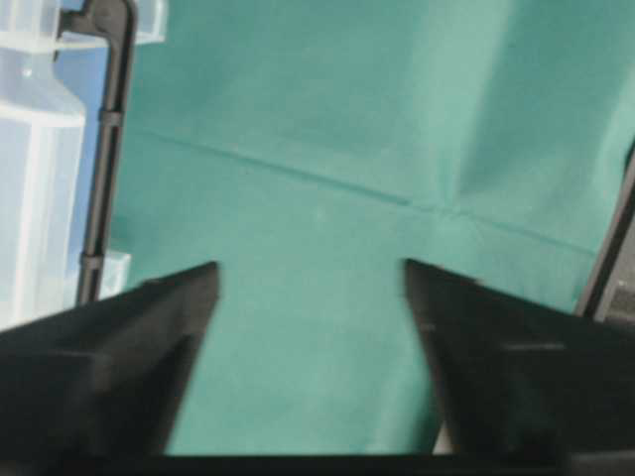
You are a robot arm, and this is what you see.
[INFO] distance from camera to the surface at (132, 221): 36.4 cm
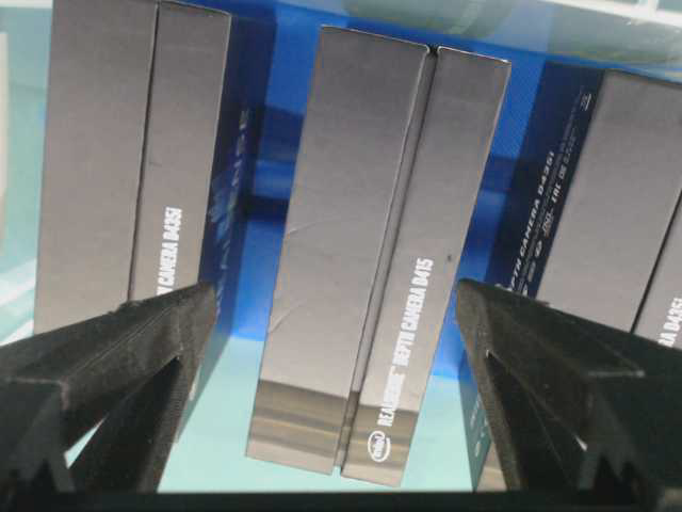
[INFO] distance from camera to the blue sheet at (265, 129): 29.5 cm
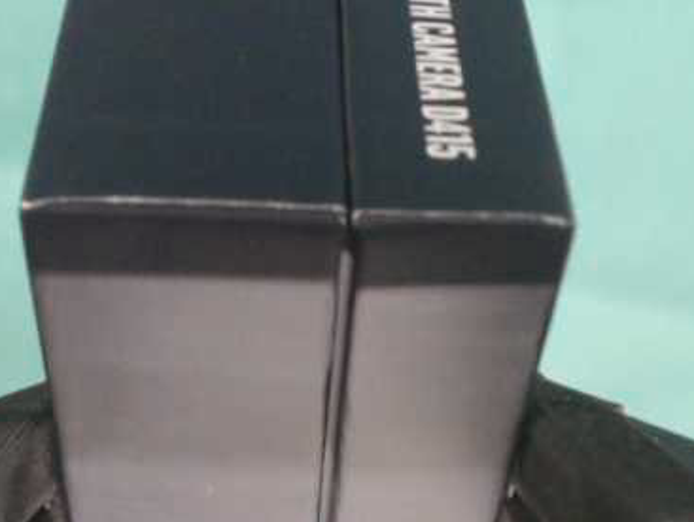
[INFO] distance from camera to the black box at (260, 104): 10.9 cm
